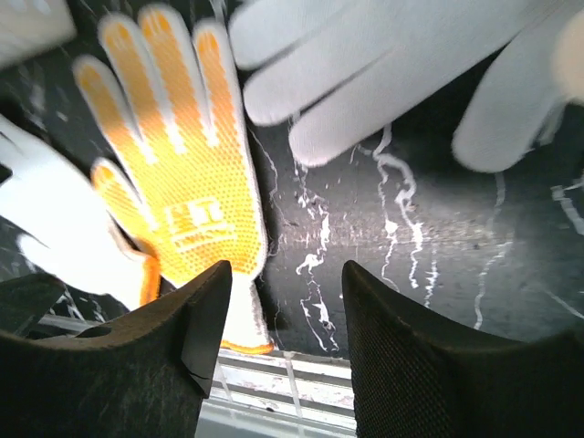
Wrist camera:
Prompt: Depth reading at the spot at <295, 106> in inches?
Response: 7.6 in

Prompt: Is the spot at <399, 162> or the spot at <58, 405> the nearer one?
Response: The spot at <58, 405>

Prompt: Find the difference in distance from the camera, the spot at <74, 144> versus the spot at <213, 147>. Report lengths in inches.
Response: 2.3 in

Prompt: How far away does the spot at <423, 234> sit from the point where this was shot in inches?
Response: 7.8 in

